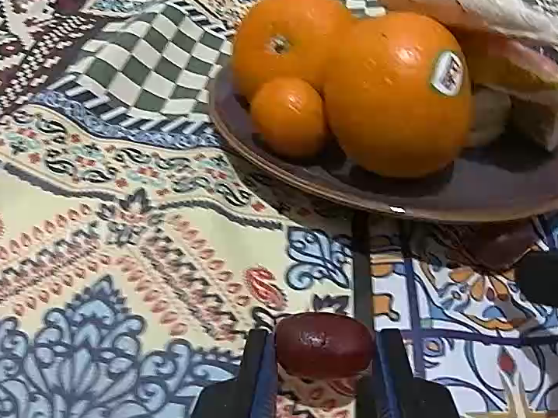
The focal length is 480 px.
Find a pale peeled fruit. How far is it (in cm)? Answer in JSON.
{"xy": [492, 106], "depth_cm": 20.8}
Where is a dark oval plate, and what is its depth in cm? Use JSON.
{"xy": [505, 180], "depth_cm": 20.3}
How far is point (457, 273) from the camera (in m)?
0.179
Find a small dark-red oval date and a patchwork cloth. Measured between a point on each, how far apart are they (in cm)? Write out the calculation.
Small dark-red oval date: at (315, 345), depth ≈ 11.7 cm
Patchwork cloth: at (30, 246), depth ≈ 14.6 cm
Difference in the image plane ≈ 10.5 cm
Depth difference = 14.6 - 11.7 = 2.9 cm
Total distance = √(difference in the image plane² + depth difference²) = √(10.5² + 2.9²) = 10.9 cm
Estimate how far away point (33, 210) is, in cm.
15.4
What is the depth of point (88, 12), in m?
0.268
